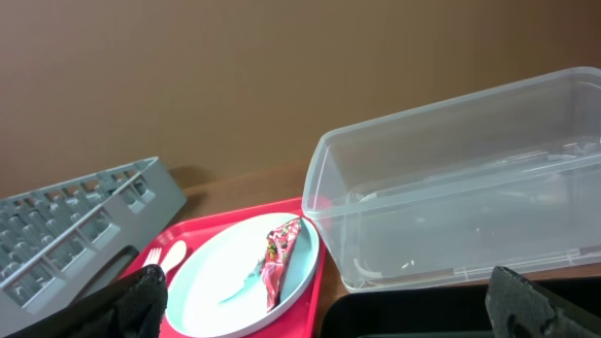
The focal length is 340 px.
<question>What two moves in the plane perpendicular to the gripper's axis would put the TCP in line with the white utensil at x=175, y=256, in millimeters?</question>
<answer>Aligning the claw with the white utensil at x=175, y=256 in the gripper frame takes 213 mm left and 246 mm down.</answer>
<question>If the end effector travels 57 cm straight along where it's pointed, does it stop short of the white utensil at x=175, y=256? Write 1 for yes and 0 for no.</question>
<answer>0</answer>
